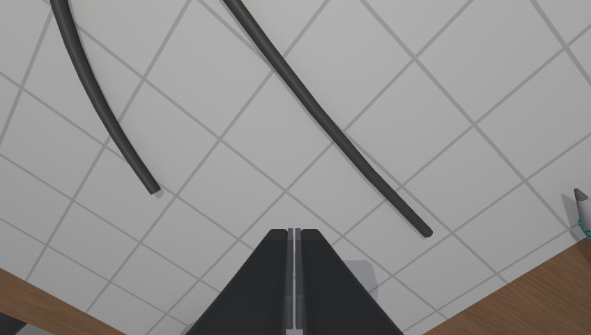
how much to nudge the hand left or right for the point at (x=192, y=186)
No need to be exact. 7 centimeters left
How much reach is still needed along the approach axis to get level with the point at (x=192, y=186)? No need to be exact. 6 centimeters
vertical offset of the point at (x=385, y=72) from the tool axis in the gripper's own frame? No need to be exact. 6 centimeters up
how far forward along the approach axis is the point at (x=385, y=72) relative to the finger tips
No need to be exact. 6 centimeters
